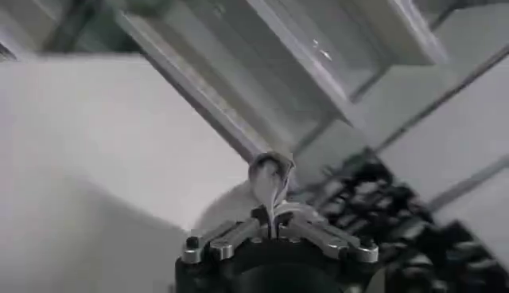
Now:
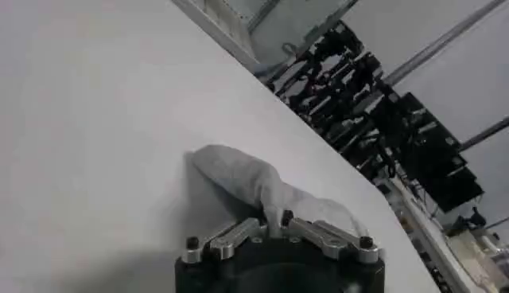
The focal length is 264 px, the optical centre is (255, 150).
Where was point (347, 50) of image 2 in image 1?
[381, 181]
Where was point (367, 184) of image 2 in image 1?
out of view
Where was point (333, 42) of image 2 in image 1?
[368, 171]
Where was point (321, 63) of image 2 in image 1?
[357, 188]
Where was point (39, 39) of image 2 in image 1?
[161, 202]
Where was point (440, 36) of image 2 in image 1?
[482, 168]
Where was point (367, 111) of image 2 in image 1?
[410, 236]
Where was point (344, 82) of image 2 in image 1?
[380, 206]
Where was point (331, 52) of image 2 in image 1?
[366, 180]
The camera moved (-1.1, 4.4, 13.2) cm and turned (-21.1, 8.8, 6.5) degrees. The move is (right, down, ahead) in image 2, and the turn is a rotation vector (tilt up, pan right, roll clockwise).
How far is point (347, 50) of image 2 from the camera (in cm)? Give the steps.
Same point in image 1: (381, 181)
Lens distortion: small
With the camera's turn undone = (381, 181) rotated by (21.1, -8.8, -6.5) degrees = (334, 71)
Parallax in y = 71 - 50 = 21 px
Pixels from centre = 71 - 150 = -79 px
Depth = (focal length * move down - pixels from centre * move ahead) / parallax = (264 * 4.4 - (-79) * 13.2) / 21 = (1161.6 - (-1042.8)) / 21 = 2204.4 / 21 = 105.0 cm
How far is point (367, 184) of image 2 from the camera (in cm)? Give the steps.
Same point in image 1: out of view, so can't triangulate
Depth ≈ 81.4 cm
